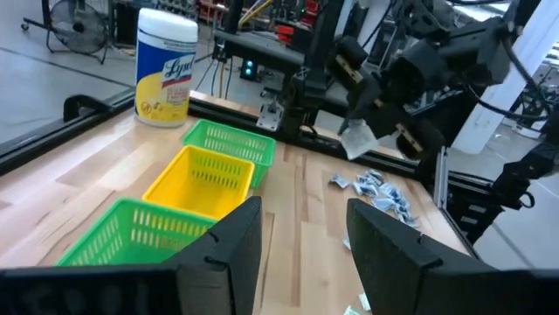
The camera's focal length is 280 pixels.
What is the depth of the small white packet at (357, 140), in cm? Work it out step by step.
Physical span ≈ 4.5 cm
Edge pixels: (349, 123), (364, 153)
Span in the image = √((364 − 349)² + (153 − 123)²) = 34 px
Distance from the camera = focal length × physical span ÷ span in the image = 280 × 4.5 ÷ 34 = 37.1 cm
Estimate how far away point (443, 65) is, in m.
0.321
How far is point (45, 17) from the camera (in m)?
3.262
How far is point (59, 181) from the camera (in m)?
0.382
